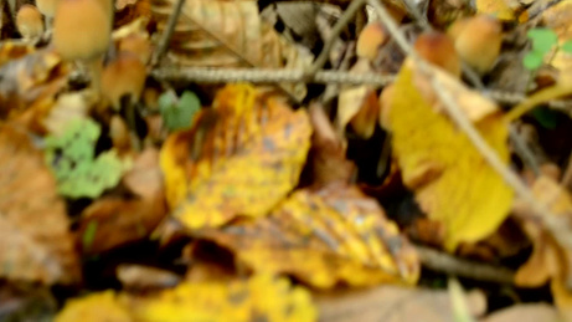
In this picture, how far from the camera is the brown leaf seen at 217,29, in cm? A rough figure will do.
35
i need the depth for the dry fallen leaf seen at 323,241
Use cm. A rough figure will do.
29
Judging from the image, how far is the mushroom seen at 82,32 from the dry fallen leaf seen at 323,241, in cm? A rough figure will do.
10
